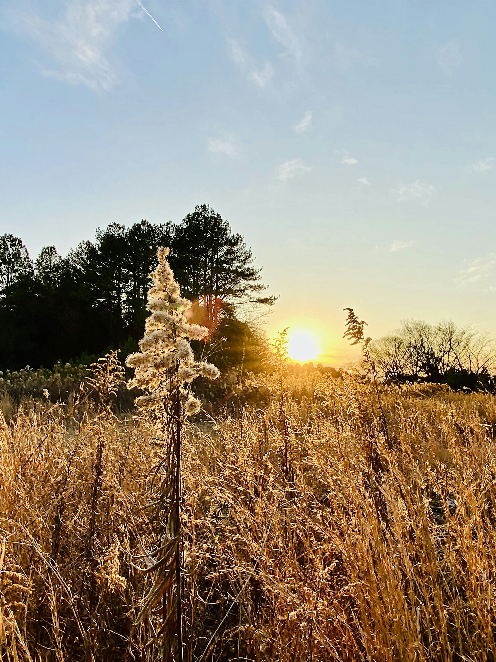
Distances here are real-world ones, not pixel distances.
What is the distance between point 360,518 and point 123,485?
1.78m

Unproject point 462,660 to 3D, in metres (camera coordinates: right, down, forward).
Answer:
(0.94, 1.43, 1.77)

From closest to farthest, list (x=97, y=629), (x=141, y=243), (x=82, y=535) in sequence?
(x=97, y=629) → (x=82, y=535) → (x=141, y=243)

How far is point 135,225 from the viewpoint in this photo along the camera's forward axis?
76.0 feet

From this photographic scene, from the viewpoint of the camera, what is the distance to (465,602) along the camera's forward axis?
214cm

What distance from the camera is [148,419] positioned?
336cm

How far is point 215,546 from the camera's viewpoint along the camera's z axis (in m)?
2.51

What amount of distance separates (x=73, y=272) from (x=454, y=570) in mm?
26040

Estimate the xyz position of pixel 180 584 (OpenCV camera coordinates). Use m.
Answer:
(-0.22, 0.81, 1.29)

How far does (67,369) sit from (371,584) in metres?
12.4

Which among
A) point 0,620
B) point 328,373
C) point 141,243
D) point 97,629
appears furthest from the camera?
point 141,243

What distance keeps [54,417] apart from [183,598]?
3608 mm

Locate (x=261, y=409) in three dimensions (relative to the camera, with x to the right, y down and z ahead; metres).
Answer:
(0.20, 1.16, 5.98)

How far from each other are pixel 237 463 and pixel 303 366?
16730 millimetres

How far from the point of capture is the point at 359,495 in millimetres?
2414

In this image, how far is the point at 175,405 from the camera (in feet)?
4.53

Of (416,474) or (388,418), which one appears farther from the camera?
(388,418)

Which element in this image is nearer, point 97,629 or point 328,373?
point 97,629

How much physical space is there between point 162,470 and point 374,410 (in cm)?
200

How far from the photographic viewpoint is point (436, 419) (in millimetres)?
5910

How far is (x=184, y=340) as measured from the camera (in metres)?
1.48

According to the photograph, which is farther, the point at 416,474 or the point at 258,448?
the point at 258,448

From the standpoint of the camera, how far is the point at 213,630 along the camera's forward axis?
7.01 feet
